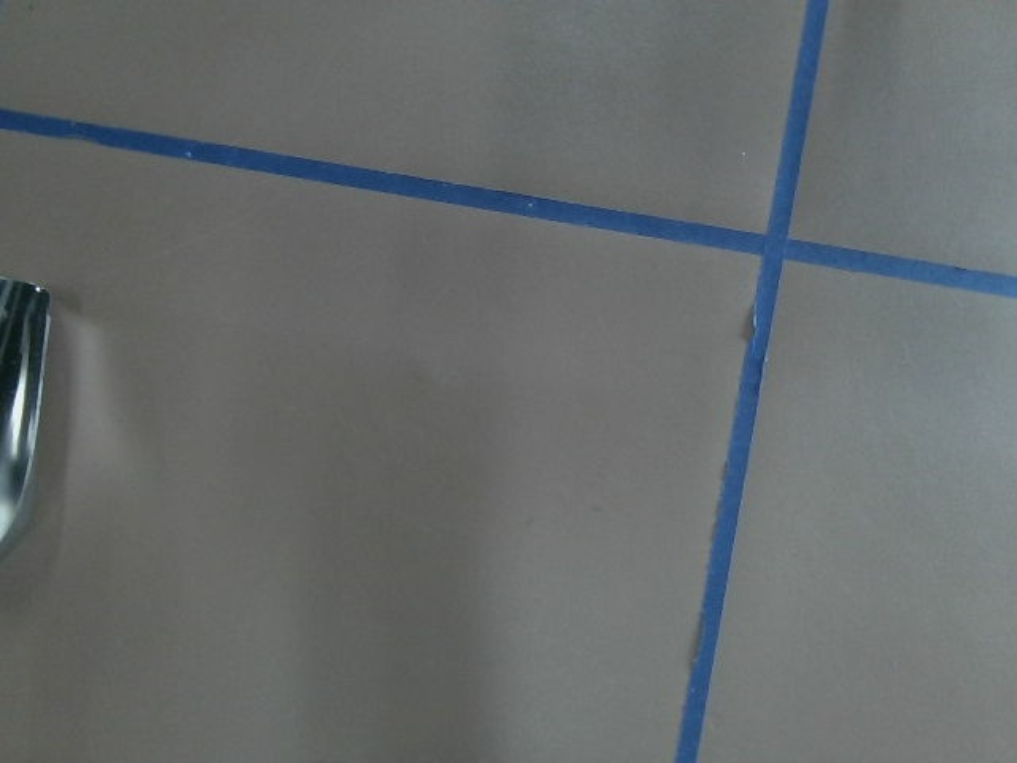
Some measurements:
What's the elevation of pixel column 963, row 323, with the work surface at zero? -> 0.0cm.
